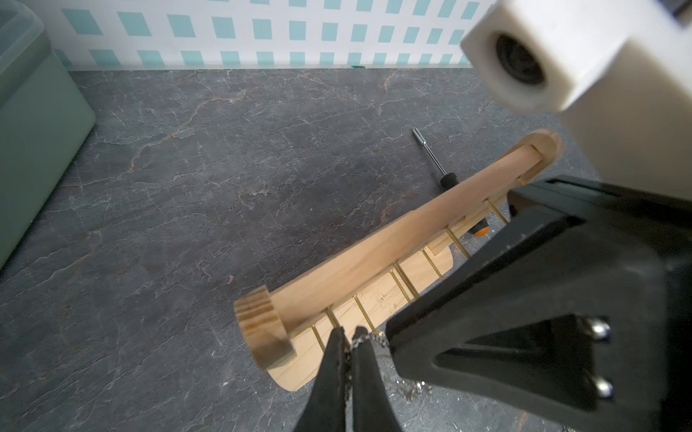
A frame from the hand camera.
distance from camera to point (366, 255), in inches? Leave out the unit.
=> 4.3
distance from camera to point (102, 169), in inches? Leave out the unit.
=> 11.3
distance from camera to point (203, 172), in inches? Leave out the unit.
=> 12.3
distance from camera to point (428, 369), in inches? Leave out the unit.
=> 3.6
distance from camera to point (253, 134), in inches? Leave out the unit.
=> 14.0
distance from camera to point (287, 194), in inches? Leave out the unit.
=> 12.7
